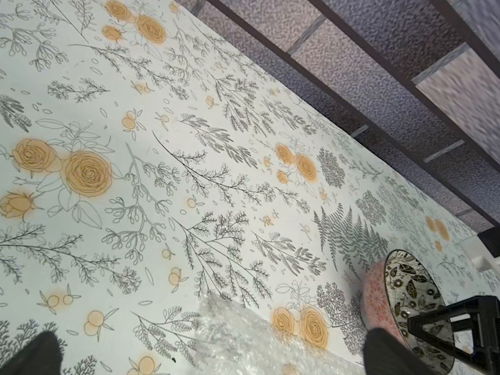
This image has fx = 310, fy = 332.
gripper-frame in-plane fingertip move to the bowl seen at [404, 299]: Right by 9.4 inches / down by 8.7 inches.
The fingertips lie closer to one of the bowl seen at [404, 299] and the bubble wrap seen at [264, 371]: the bubble wrap.
